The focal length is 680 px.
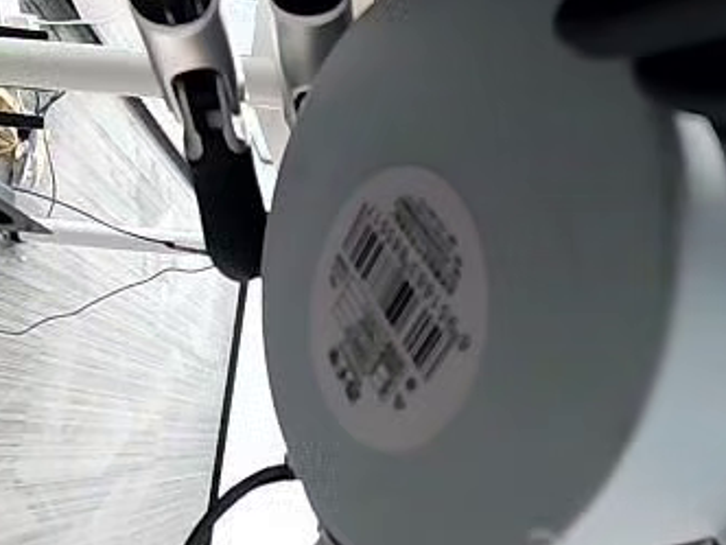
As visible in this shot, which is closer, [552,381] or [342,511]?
[552,381]

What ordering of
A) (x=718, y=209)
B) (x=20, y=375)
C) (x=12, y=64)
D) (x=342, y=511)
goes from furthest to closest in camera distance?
(x=20, y=375) > (x=12, y=64) > (x=342, y=511) > (x=718, y=209)

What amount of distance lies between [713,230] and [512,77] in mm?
27

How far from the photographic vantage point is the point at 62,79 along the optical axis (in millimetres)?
857

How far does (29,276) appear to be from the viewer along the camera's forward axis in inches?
60.48

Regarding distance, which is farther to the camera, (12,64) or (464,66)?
(12,64)

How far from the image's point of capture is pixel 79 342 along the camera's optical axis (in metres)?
1.781

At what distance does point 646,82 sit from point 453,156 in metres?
0.024

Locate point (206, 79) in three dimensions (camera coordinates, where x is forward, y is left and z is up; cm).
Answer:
(13.3, 2.9, 3.6)

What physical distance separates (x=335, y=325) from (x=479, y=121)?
1.39 inches

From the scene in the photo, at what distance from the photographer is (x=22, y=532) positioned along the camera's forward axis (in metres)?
1.626

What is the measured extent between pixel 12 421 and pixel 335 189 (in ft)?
5.454

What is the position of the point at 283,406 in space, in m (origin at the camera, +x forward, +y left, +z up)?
(0.106, 0.012, -0.021)

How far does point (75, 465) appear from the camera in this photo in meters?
1.826

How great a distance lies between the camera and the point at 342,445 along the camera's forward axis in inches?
3.70

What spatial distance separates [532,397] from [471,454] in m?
0.011

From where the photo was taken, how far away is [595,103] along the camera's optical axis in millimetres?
68

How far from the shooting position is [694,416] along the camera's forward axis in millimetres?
66

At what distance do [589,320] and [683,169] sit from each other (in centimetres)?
1.7

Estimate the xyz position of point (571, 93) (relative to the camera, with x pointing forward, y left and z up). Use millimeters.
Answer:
(69, -22, 18)

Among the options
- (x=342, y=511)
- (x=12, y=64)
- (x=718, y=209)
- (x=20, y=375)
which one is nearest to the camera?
(x=718, y=209)

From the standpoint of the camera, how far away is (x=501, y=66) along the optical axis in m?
0.076

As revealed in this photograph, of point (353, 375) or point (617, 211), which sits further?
point (353, 375)
